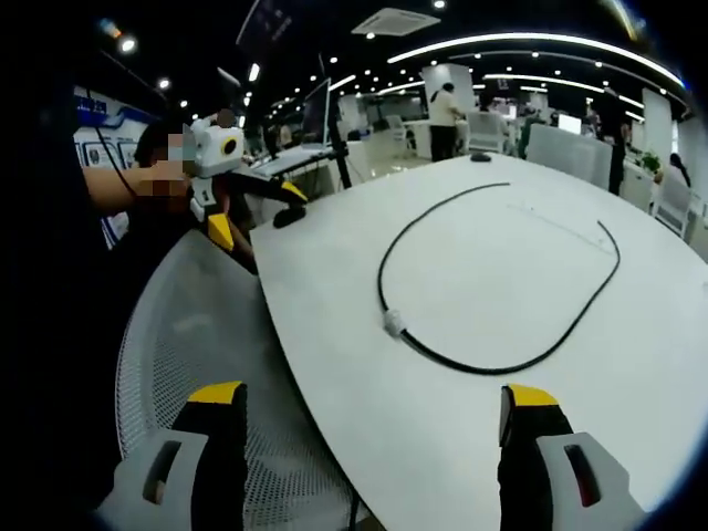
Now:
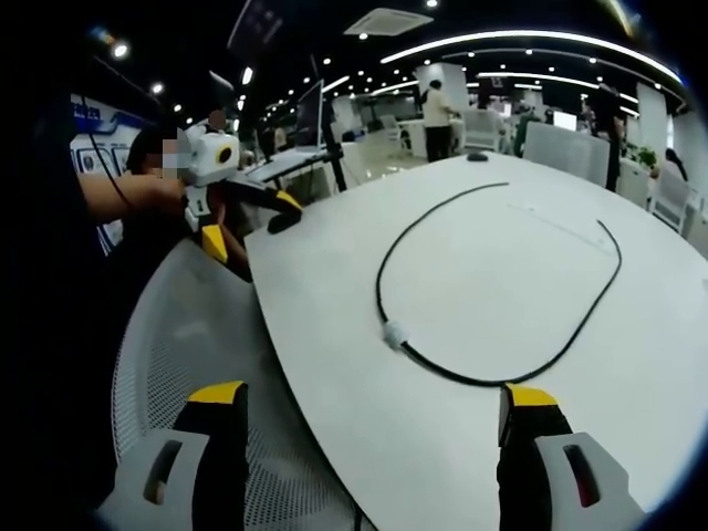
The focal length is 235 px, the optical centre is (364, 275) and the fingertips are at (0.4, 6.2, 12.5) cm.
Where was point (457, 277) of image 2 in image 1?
[457, 270]
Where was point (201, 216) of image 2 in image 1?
[207, 206]
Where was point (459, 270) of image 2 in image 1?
[459, 264]
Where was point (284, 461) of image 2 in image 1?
[286, 454]
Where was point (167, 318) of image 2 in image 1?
[172, 309]
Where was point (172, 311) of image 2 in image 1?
[177, 301]
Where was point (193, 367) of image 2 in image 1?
[197, 361]
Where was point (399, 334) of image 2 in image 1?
[398, 322]
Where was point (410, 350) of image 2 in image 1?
[410, 337]
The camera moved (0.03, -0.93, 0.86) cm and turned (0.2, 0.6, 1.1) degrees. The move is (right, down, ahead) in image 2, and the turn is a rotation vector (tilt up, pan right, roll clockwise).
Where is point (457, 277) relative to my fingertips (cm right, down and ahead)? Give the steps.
Same point in image 1: (457, 270)
Lens distortion: small
Corrected for the turn = (457, 270) rotated by (-0.2, -0.6, -1.1) degrees = (454, 269)
Shift in y = 269 - 277 = -8 px, too small to triangulate
Estimated depth ≈ 32.8 cm
Right of the camera ≈ 13.7 cm
Down from the camera ≈ 0.2 cm
Offset = (right, down, depth) - fingertips = (13.7, 0.2, 32.8) - (0.4, 6.2, 12.5) = (13.3, -6.0, 20.3) cm
Between the fingers? no
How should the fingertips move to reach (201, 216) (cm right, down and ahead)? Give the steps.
Same point in image 1: (207, 206)
Lens distortion: too large to triangulate
Estimated depth ≈ 22.2 cm
Right of the camera ≈ -19.2 cm
Down from the camera ≈ -7.0 cm
Offset = (right, down, depth) - fingertips = (-19.2, -7.0, 22.2) - (0.4, 6.2, 12.5) = (-19.6, -13.2, 9.7) cm
Between the fingers? no
